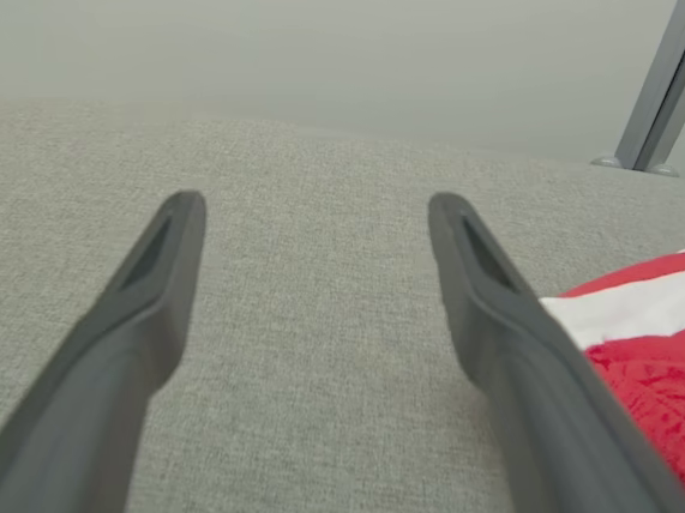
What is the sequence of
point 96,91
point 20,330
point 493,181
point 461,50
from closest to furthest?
point 20,330, point 493,181, point 461,50, point 96,91

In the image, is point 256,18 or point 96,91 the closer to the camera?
point 256,18

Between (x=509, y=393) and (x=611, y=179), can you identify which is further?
(x=611, y=179)

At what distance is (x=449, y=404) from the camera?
23.3cm

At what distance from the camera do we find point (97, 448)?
65mm

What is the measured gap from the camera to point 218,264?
0.926 ft

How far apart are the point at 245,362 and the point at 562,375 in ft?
0.594

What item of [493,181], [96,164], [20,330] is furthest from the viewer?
[493,181]

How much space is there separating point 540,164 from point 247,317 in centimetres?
25.6

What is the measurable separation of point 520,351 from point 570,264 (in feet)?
0.831

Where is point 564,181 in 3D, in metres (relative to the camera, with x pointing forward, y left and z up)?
(0.394, -0.149, 0.051)

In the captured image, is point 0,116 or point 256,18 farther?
point 256,18

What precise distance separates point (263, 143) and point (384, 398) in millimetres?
219

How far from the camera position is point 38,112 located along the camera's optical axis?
41.0 cm

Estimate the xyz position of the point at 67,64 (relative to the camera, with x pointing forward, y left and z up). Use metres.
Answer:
(0.736, 0.359, 0.251)

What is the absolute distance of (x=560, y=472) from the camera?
0.064 meters

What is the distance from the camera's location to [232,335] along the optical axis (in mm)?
249

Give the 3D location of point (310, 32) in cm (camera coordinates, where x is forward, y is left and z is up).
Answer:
(66.9, 3.8, 26.5)

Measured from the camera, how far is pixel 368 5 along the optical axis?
64.0cm

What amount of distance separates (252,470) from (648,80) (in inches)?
25.58

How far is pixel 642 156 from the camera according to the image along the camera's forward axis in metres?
0.722

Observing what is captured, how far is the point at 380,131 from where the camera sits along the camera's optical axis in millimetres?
734

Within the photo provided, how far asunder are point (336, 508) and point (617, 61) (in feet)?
2.042
